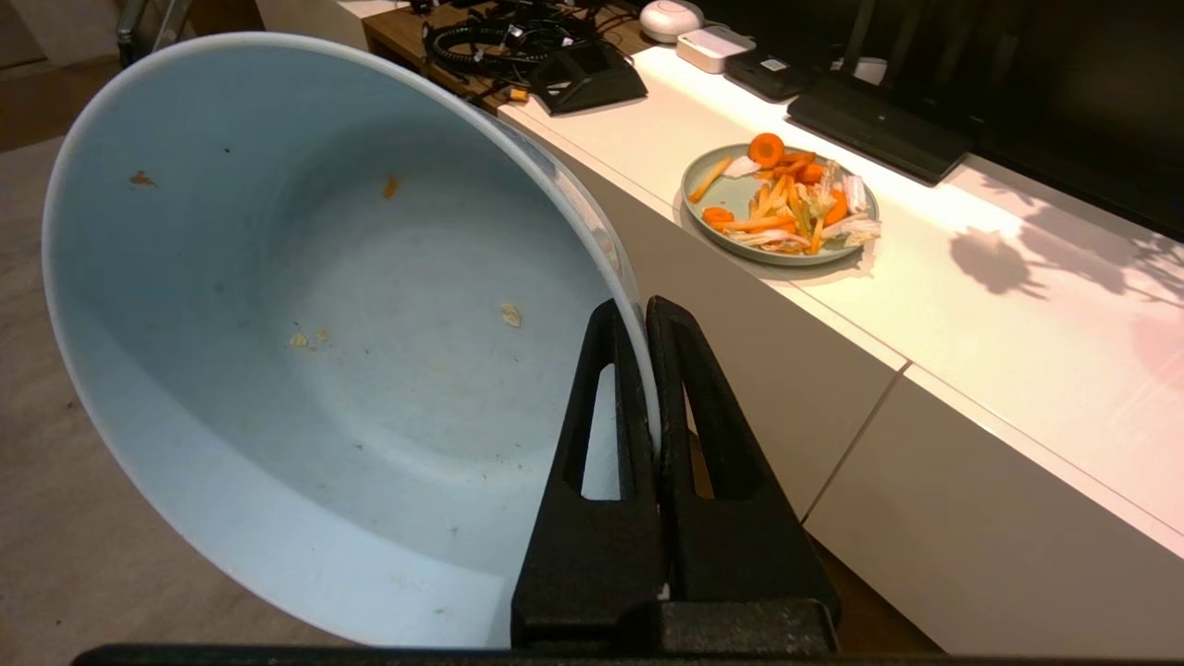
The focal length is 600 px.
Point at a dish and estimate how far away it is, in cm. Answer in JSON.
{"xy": [742, 202], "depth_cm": 62.7}
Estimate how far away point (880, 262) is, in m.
0.581
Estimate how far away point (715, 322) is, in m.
0.648
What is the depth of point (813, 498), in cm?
67.3
